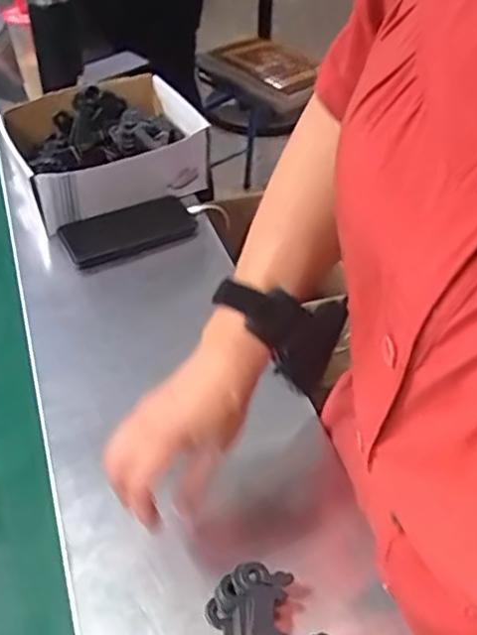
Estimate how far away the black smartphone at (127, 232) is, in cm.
75.7
